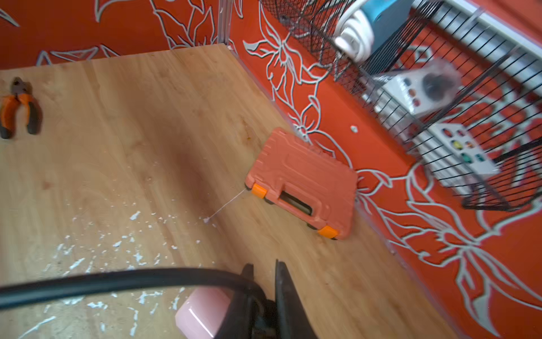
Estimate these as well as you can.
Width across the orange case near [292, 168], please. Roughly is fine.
Maybe 26 centimeters.
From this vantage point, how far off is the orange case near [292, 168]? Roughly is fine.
I'd estimate 48 centimeters.
